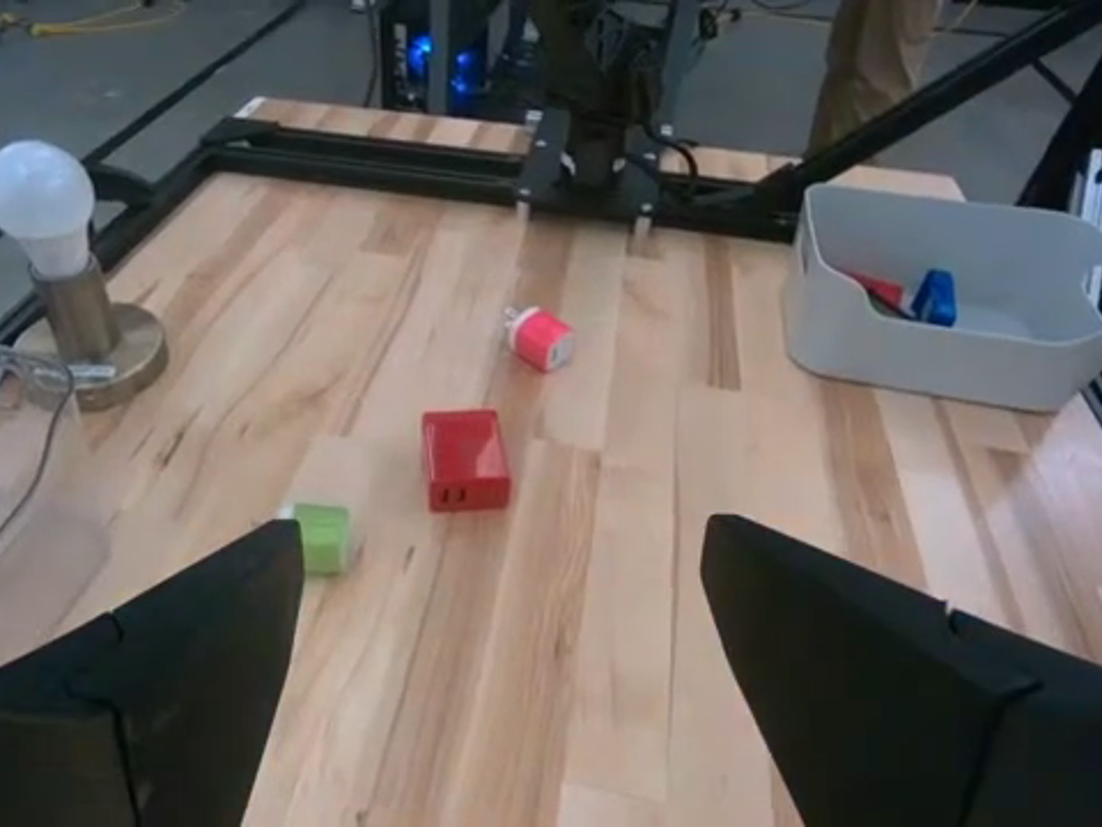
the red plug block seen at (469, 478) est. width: 2 inches
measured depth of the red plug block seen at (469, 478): 16 inches
